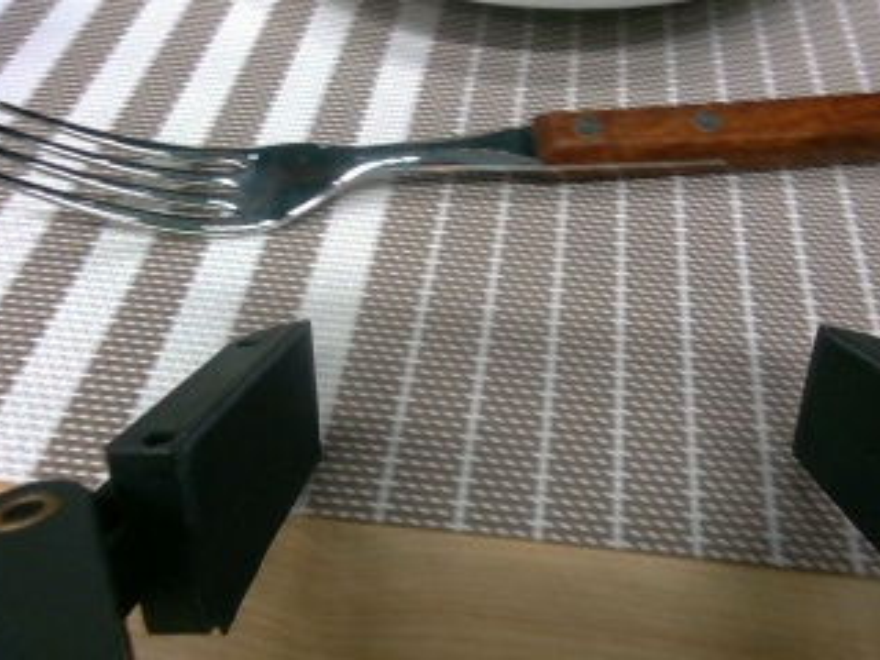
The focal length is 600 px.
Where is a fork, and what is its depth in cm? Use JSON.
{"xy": [147, 185], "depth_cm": 12.8}
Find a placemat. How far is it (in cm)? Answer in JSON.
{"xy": [565, 323], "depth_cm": 11.5}
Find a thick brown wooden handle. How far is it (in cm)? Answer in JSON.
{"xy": [807, 130], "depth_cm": 13.0}
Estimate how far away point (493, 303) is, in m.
0.12
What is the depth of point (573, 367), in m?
0.11
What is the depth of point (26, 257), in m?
0.12
